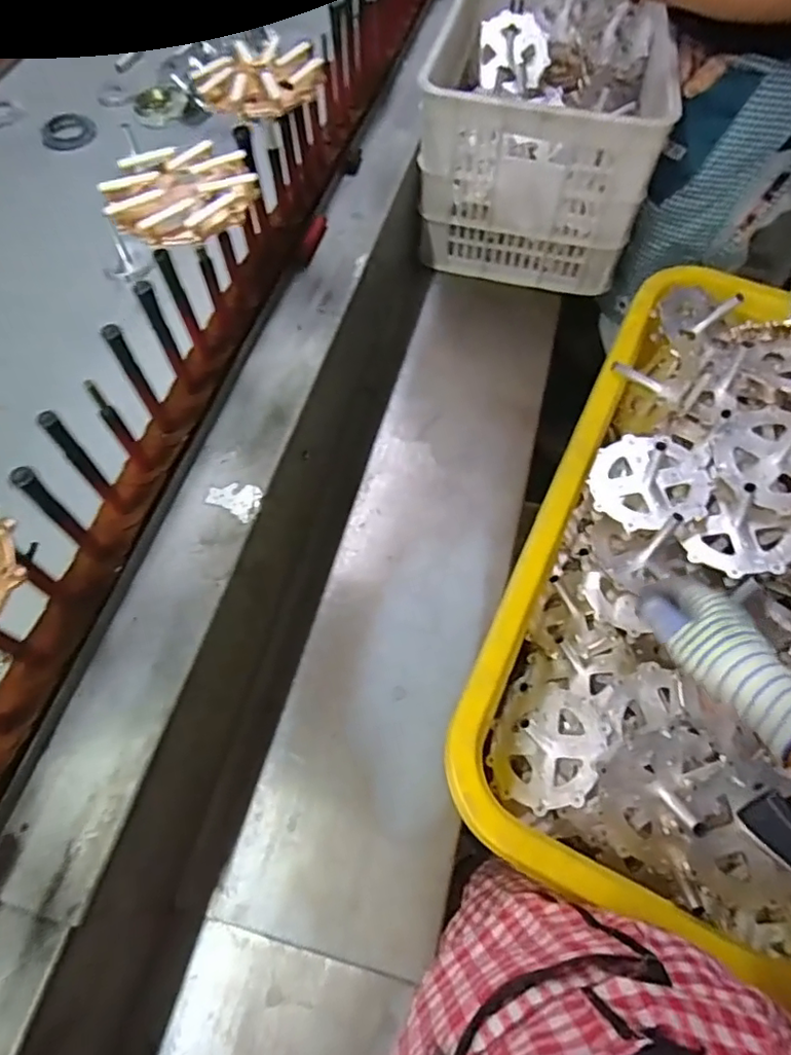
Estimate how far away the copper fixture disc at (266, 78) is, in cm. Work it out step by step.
Opposite edges: (192, 89), (325, 74)
True size ≈ 14.4 cm
Size in the image = √((325 - 192)² + (89 - 74)²) = 134 px
Focal length ≈ 580 px
Depth = focal length · true size / size in the image = 580 · 14.4 / 134 = 62.3 cm
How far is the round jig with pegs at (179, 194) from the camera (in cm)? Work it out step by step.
Opposite edges: (102, 211), (259, 182)
True size ≈ 14.8 cm
Size in the image = √((259 - 102)² + (211 - 182)²) = 160 px
Depth = focal length · true size / size in the image = 580 · 14.8 / 160 = 53.6 cm
